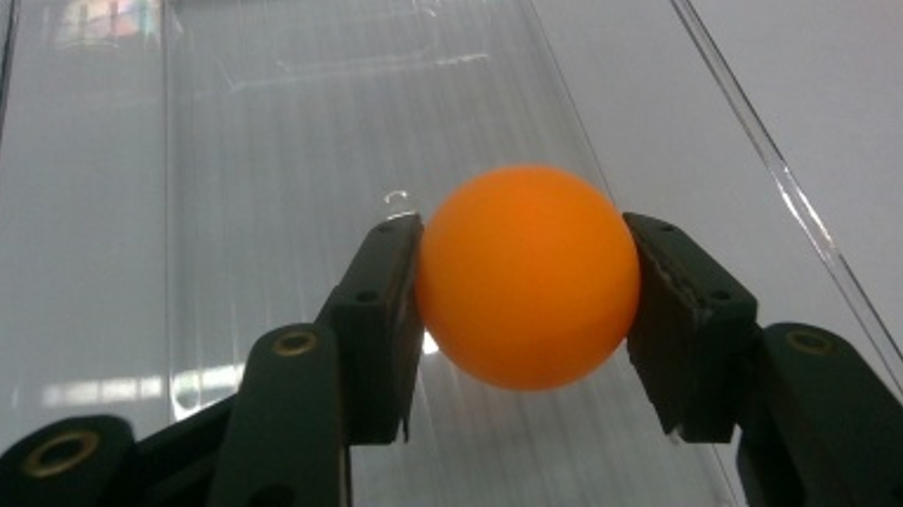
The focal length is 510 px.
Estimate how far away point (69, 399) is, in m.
0.150
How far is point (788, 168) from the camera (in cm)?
20.5
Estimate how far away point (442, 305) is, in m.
0.080
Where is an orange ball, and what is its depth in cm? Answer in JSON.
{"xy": [529, 277], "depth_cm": 7.0}
